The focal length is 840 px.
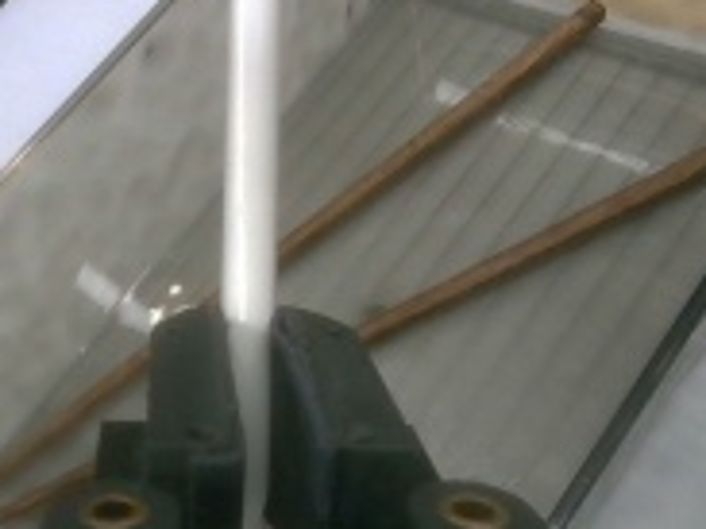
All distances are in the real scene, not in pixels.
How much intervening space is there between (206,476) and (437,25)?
26.1 centimetres

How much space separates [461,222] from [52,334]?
12.9cm

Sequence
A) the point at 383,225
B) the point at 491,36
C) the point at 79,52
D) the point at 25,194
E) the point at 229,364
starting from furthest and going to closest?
1. the point at 79,52
2. the point at 491,36
3. the point at 383,225
4. the point at 25,194
5. the point at 229,364

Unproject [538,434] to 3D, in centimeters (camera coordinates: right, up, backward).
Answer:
(4.6, -4.4, -22.9)

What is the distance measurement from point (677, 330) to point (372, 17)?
7.59 inches

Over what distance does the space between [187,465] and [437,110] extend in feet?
0.759

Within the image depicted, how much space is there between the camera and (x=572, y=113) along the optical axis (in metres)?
0.282

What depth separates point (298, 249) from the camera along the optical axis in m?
0.264

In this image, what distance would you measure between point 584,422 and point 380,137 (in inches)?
4.47

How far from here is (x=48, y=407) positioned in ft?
0.813

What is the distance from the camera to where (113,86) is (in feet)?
0.738

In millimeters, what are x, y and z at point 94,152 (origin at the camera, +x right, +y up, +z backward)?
(-73, 32, -231)

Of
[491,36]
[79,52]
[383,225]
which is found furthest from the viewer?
[79,52]

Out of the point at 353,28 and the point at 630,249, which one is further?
the point at 353,28

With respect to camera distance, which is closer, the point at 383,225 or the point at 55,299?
the point at 55,299

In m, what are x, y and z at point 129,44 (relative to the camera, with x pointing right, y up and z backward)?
(-0.060, 0.060, -0.223)

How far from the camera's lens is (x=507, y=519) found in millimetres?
71

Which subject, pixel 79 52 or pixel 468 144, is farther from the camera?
pixel 79 52

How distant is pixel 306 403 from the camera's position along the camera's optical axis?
0.083 m

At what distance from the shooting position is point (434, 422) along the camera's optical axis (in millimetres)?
233

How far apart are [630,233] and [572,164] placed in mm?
29

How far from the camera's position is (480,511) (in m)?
0.073

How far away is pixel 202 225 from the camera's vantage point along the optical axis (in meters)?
0.282
